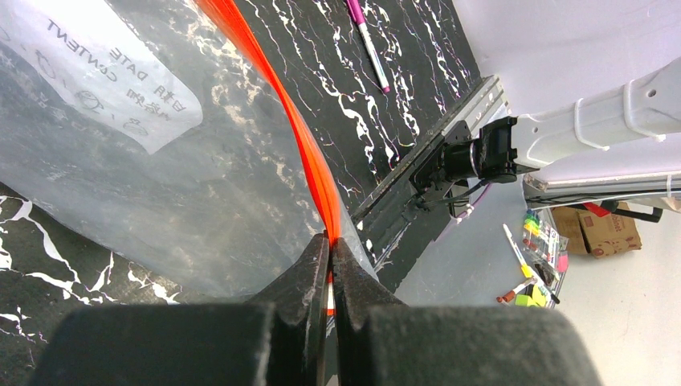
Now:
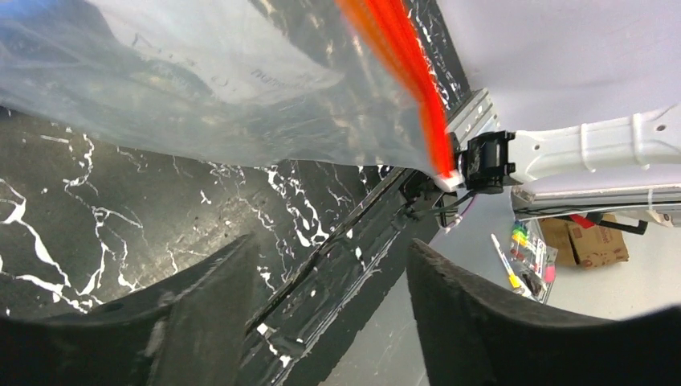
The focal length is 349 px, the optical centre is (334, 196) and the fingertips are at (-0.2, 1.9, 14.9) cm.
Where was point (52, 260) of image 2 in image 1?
[61, 257]
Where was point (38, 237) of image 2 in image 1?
[46, 234]
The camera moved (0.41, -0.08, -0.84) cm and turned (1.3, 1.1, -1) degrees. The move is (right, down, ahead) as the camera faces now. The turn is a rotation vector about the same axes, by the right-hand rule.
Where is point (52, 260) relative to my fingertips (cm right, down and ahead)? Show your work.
Same point in image 1: (61, 257)
Lens distortion: small
Without the rotation = (61, 257) rotated by (-1.3, -1.1, 1) degrees = (48, 261)
Disparity in x = 48 − 52 = -4 px, too small to triangulate
Estimated depth ≈ 26.5 cm
Right of the camera ≈ -21.8 cm
Down from the camera ≈ 5.0 cm
Offset = (right, down, depth) − fingertips = (-21.8, 5.0, 26.5) − (-0.2, 1.9, 14.9) = (-21.6, 3.1, 11.6) cm
Between the fingers? no
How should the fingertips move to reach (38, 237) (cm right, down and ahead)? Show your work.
Same point in image 1: (46, 234)
Lens distortion: small
Without the rotation = (46, 234) rotated by (-1.3, -1.1, 1) degrees = (33, 238)
Disparity in x = 33 − 38 = -5 px, too small to triangulate
Estimated depth ≈ 26.1 cm
Right of the camera ≈ -22.6 cm
Down from the camera ≈ 3.1 cm
Offset = (right, down, depth) − fingertips = (-22.6, 3.1, 26.1) − (-0.2, 1.9, 14.9) = (-22.4, 1.2, 11.2) cm
Between the fingers? no
